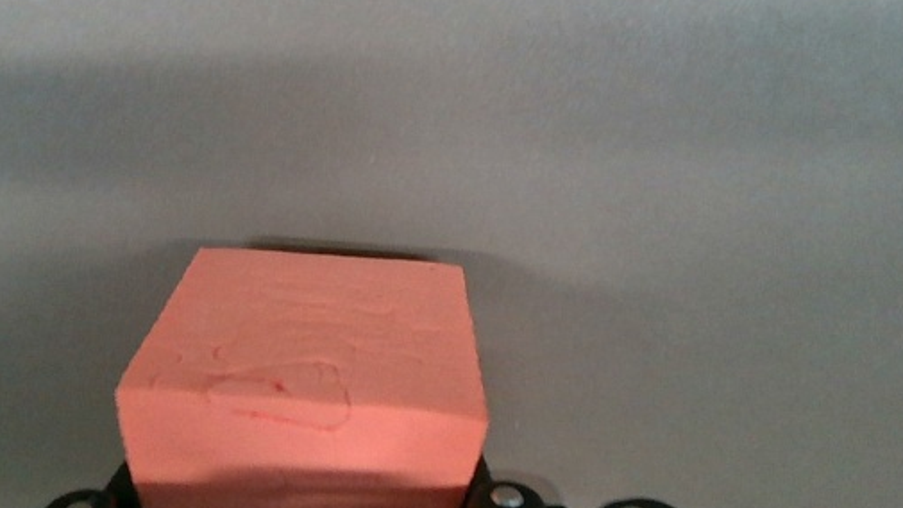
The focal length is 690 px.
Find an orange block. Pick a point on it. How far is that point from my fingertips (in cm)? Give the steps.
Where the fingertips would meet: at (313, 431), depth ≈ 16.4 cm
Orange block: at (301, 399), depth ≈ 11.6 cm
Forward = object depth - fingertip depth = 11.6 - 16.4 = -4.8 cm
Right of the fingertips ≈ 0.1 cm
Down from the fingertips ≈ -2.3 cm
Straight-line distance = sqrt(forward^2 + right^2 + down^2) = sqrt((-4.8)^2 + 0.1^2 + (-2.3)^2) = 5.3 cm
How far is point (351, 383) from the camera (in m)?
0.120
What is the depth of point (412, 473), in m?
0.120
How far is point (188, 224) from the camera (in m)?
0.172
